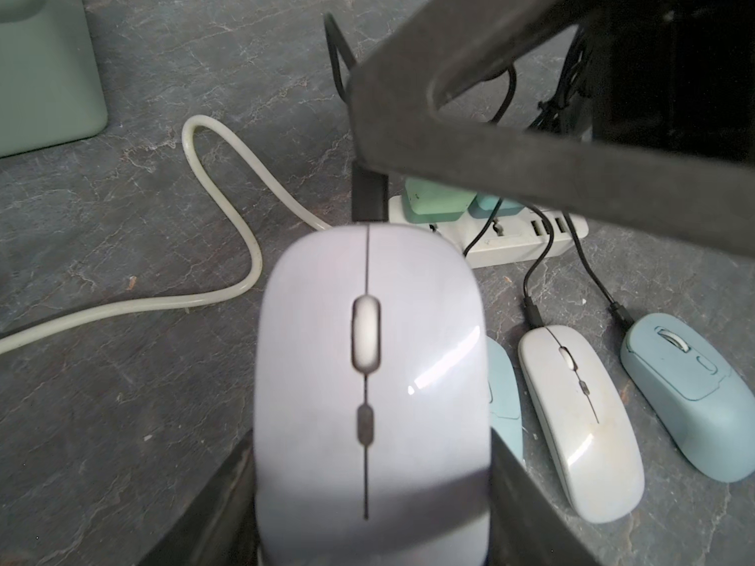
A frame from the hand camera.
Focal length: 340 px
If I put my fingers on the right side of the white mouse at column 582, row 416, from the camera's view, are they between the white mouse at column 582, row 416 and the wireless mouse at column 696, row 391?
[a] yes
[b] no
Answer:
[a] yes
If someone said the power strip at column 513, row 241 is to the right of the wireless mouse at column 696, row 391 in this photo, would they be right?
[a] yes
[b] no
Answer:
[b] no
If the camera turned toward the white mouse at column 582, row 416 and badly overshot, from which edge of the view would the white mouse at column 582, row 416 leave, right or left?
[a] right
[b] left
Answer:
[b] left
